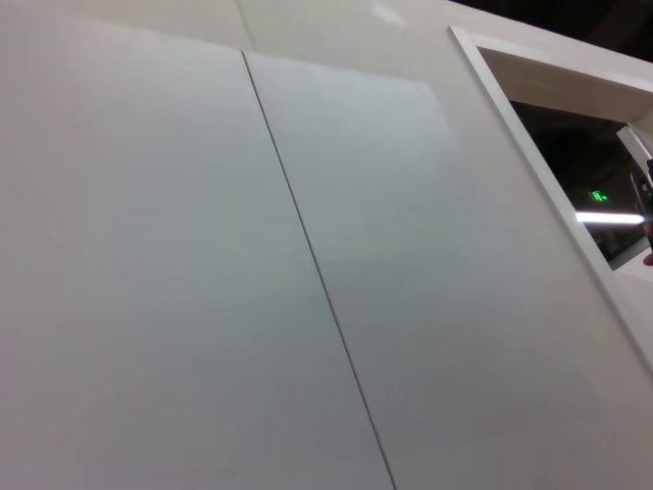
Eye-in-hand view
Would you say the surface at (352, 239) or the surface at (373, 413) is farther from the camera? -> surface at (352, 239)
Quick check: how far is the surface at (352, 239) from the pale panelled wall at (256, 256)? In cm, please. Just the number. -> 16.8
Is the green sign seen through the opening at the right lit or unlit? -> The green sign is lit.
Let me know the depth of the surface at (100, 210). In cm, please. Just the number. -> 69.8
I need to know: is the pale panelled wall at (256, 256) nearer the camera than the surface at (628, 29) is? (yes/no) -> yes
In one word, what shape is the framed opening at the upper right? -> Rectangular
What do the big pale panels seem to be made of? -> They seem to be made of smooth painted board or metal.
